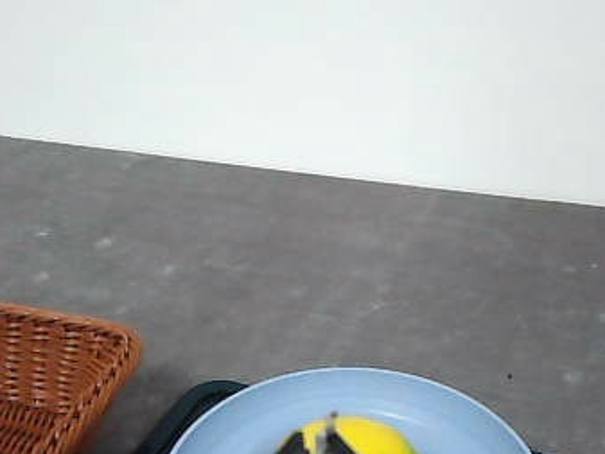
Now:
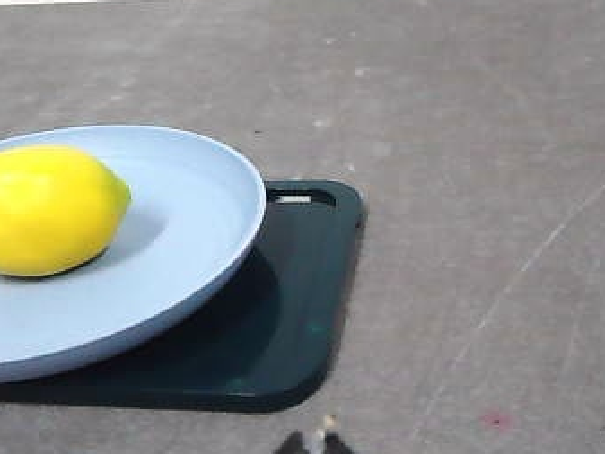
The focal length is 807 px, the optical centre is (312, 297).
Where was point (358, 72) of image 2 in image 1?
[602, 317]
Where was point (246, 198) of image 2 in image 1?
out of view
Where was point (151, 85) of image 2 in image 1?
[406, 295]
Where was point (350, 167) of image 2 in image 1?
out of view
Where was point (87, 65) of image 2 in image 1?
[345, 259]
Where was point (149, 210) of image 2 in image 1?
out of view
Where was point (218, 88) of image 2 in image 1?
[468, 312]
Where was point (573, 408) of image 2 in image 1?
out of view
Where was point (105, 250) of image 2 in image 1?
out of view
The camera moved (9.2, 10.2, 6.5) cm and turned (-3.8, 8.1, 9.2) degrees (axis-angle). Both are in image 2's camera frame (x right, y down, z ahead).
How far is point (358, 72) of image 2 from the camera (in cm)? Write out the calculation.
In image 1: (602, 317)
Lens distortion: small
With the camera's turn undone = (602, 317) rotated by (3.8, -8.1, -9.2) degrees = (475, 228)
Shift in y = 228 - 72 = 156 px
Pixels from centre = 228 - 297 = -69 px
Depth = (focal length · move down - pixels from centre · move ahead) / shift = (807 · 10.2 - (-69) · 6.5) / 156 = (8231.4 - (-448.5)) / 156 = 8679.9 / 156 = 55.6 cm
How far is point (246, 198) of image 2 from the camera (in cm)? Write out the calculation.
In image 1: out of view, so can't triangulate
Depth by eye ≈ 36.8 cm
